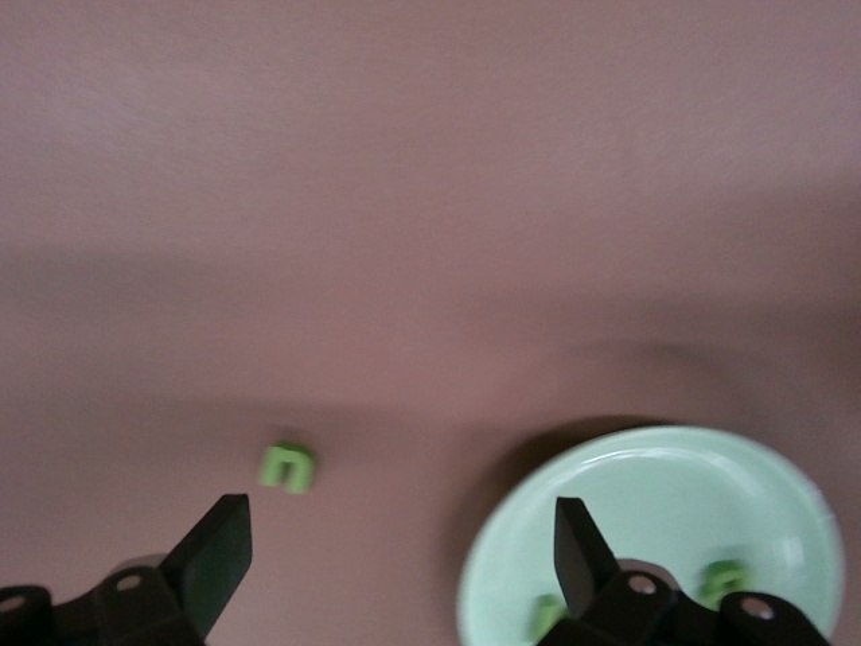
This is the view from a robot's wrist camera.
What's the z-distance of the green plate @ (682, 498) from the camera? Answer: It's about 11.3 in away.
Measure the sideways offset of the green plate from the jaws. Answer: My estimate is 5.8 in right.
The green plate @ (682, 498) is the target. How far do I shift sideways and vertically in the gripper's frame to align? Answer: The gripper should go 5.8 in right and 1.7 in down.
